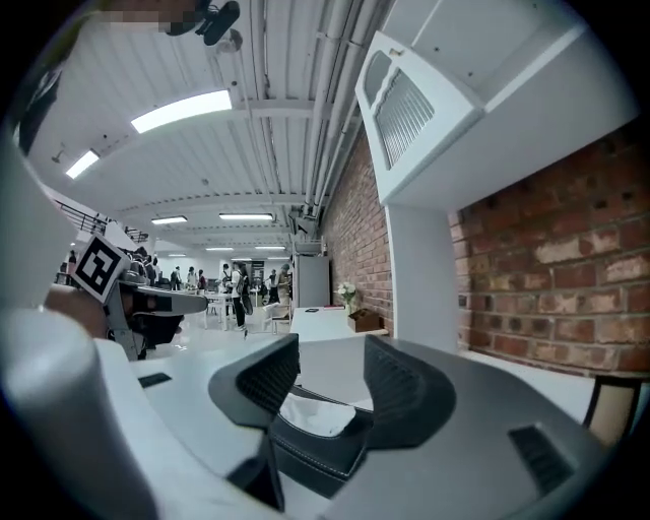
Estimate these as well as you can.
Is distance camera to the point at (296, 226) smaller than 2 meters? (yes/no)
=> no
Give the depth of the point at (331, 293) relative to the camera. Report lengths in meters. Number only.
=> 2.446
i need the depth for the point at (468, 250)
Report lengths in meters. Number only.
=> 0.391
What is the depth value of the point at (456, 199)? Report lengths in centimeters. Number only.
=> 31.9
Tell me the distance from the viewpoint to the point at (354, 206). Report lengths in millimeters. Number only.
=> 1425
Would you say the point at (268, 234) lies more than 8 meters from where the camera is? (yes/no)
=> no
